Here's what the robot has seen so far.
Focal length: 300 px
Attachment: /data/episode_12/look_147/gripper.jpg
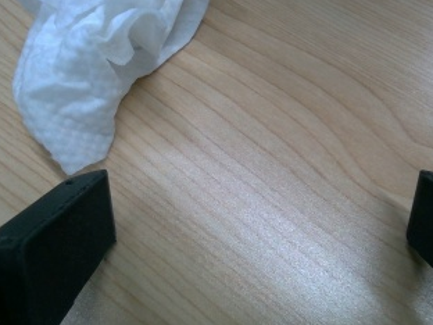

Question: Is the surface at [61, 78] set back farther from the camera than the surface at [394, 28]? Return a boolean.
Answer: false

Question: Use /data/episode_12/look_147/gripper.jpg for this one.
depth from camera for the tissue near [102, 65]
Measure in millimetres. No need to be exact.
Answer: I'd estimate 99 mm.

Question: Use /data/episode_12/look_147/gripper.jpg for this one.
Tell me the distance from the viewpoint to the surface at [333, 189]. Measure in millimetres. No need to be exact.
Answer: About 104 mm from the camera.

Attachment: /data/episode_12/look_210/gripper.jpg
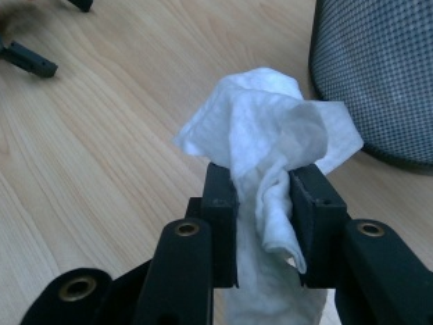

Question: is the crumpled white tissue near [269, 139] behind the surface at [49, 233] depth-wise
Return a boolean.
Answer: false

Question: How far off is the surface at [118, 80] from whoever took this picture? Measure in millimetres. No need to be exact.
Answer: Roughly 300 mm from the viewpoint.

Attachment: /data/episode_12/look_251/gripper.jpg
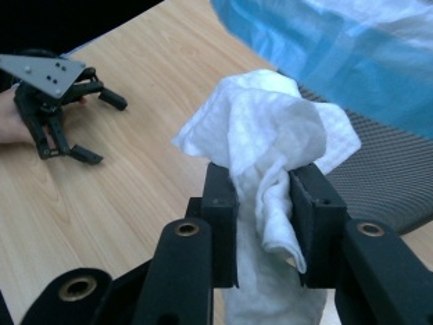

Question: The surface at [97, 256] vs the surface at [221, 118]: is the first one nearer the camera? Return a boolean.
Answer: false

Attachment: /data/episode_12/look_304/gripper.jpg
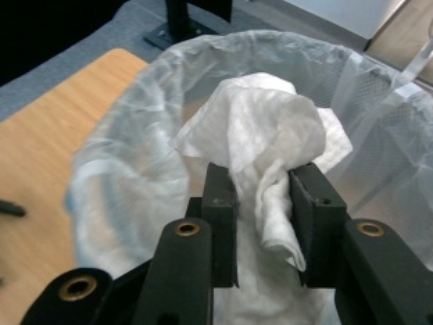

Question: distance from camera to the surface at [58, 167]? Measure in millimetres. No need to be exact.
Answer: About 509 mm from the camera.

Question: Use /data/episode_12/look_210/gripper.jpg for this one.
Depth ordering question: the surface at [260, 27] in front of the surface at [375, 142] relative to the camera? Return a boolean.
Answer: false

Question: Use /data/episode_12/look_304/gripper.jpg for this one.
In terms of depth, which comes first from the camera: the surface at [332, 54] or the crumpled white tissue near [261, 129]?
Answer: Looks like the crumpled white tissue near [261, 129].

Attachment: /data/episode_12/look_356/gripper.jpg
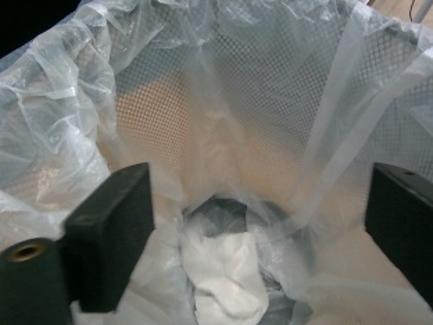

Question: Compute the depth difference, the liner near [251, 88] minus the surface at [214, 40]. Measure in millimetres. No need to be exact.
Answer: The gap is 32 mm.

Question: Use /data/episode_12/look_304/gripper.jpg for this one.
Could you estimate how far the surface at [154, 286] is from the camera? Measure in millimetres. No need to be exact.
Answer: 53 mm or so.

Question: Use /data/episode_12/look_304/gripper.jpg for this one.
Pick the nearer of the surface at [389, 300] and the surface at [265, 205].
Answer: The surface at [389, 300].

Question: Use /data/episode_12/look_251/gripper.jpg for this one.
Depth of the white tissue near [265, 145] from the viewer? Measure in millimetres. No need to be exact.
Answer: The depth is 89 mm.

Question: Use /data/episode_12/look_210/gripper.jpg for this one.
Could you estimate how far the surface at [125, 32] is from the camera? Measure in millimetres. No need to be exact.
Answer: Approximately 327 mm.

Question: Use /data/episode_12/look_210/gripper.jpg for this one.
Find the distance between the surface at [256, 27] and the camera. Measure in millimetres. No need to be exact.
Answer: About 310 mm from the camera.

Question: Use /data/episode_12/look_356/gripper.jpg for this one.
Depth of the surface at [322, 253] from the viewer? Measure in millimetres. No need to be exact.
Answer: I'd say 309 mm.

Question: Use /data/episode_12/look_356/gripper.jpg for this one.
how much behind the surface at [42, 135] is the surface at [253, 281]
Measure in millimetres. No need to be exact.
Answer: Around 185 mm deeper.

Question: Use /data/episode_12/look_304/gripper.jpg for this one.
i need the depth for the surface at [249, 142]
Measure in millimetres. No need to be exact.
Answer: Approximately 91 mm.

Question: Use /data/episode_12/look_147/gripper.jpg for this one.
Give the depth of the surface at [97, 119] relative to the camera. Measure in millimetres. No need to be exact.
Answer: The camera is 105 mm from the surface at [97, 119].

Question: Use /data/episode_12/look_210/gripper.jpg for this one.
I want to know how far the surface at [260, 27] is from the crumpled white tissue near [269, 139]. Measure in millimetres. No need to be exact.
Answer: The distance is about 258 mm.

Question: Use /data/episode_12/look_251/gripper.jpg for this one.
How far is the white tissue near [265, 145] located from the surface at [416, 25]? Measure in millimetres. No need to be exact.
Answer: Estimated: 69 mm.

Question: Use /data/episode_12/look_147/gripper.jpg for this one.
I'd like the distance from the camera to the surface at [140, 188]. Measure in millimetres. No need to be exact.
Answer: Close to 109 mm.

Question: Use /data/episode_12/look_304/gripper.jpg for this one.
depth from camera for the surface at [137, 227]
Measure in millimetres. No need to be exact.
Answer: Roughly 176 mm from the viewpoint.

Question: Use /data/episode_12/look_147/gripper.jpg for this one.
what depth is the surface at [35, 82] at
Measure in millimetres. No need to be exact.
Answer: Estimated at 96 mm.

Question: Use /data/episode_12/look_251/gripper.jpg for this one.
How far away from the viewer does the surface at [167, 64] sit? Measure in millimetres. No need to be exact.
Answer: Approximately 510 mm.

